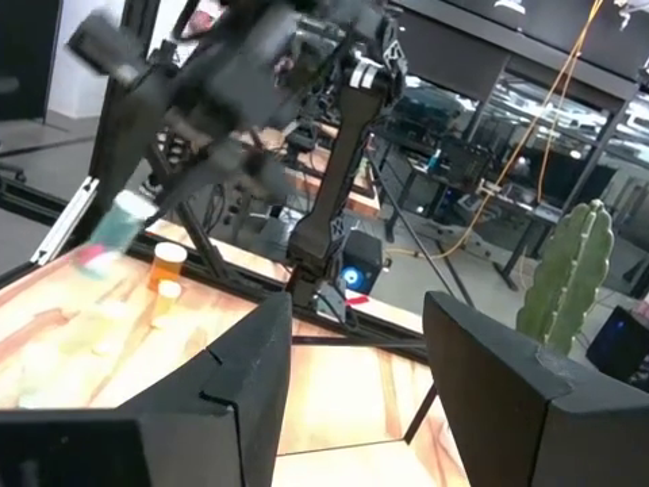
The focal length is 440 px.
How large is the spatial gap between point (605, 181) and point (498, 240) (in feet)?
4.06

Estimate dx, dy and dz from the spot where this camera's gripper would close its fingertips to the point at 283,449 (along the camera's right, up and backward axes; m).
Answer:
(-0.055, -0.204, -0.361)

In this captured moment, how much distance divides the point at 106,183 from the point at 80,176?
104.27 inches

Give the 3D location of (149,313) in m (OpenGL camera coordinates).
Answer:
(-0.240, -0.095, -0.600)

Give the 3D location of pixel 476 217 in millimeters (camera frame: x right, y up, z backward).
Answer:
(1521, 265, -4366)

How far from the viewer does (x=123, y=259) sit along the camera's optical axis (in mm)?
701

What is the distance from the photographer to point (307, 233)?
68.3 cm

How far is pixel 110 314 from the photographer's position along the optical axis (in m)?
0.57

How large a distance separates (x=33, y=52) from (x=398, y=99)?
371.1 cm

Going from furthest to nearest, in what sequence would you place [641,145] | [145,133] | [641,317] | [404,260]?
[641,145] → [404,260] → [641,317] → [145,133]

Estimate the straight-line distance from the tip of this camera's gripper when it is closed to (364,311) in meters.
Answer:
0.70

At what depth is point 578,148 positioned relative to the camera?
4338 millimetres

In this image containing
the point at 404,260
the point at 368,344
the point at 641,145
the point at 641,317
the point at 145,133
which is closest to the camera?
the point at 145,133

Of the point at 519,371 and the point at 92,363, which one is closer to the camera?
the point at 519,371

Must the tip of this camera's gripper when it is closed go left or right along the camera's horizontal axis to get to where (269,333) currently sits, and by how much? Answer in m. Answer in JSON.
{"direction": "left", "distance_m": 0.021}

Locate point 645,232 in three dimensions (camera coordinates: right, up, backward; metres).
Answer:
(3.329, 0.118, -4.478)

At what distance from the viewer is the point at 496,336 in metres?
0.08

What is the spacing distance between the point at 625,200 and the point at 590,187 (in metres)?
0.39

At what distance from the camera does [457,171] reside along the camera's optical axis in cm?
412.9

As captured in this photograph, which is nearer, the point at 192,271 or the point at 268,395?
the point at 268,395

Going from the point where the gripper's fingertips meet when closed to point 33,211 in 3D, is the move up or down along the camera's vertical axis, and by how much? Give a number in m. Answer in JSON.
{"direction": "up", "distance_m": 0.068}

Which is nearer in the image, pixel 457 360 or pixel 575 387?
pixel 575 387

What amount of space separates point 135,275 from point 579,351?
360.2 cm

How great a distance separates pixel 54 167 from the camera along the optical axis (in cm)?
292.1

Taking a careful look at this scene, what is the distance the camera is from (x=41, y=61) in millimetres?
3332

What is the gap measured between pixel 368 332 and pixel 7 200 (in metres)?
0.63

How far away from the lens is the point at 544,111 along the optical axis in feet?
14.02
